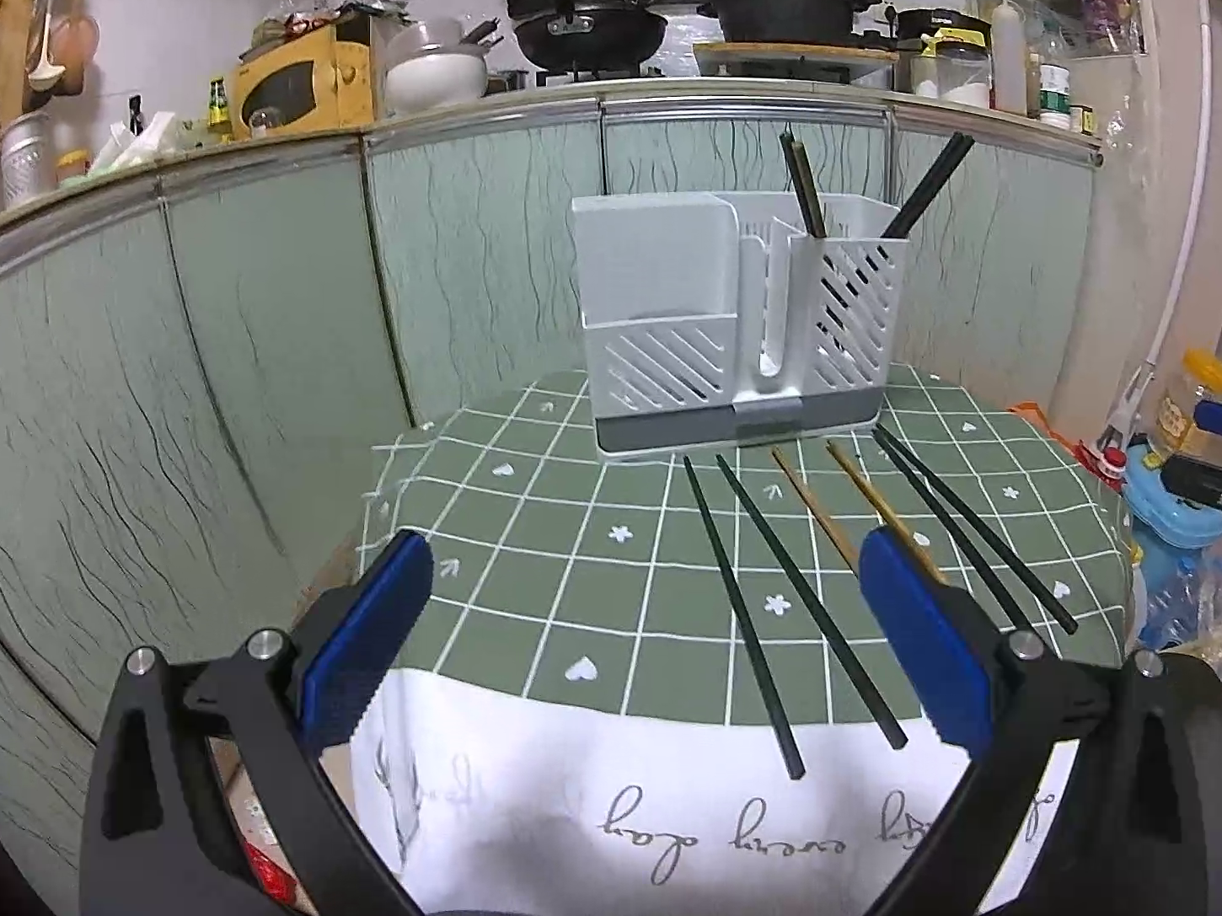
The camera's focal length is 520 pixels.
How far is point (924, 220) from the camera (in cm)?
70.2
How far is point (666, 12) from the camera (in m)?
1.070
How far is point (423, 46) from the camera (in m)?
0.685
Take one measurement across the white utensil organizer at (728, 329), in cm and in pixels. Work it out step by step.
Actual span ≈ 19.6 cm
Opposite edges: (736, 192), (760, 441)
Span in the image = √((760 − 736)² + (441 − 192)²) = 250 px
